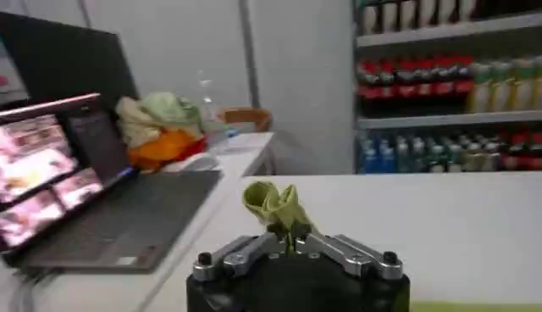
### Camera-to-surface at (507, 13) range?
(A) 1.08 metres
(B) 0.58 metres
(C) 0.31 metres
A

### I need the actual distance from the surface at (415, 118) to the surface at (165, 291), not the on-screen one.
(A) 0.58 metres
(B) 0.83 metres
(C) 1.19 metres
C

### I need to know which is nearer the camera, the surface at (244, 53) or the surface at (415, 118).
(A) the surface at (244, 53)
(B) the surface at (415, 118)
B

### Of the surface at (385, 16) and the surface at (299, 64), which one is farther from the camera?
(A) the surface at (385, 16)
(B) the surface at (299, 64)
B

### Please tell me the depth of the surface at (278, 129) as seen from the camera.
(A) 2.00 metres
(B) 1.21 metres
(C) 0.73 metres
A

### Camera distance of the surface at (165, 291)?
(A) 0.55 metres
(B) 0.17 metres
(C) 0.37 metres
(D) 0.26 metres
C

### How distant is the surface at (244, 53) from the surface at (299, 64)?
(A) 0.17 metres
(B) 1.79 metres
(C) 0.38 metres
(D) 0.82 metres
C

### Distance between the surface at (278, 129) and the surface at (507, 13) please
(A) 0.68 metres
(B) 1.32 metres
B

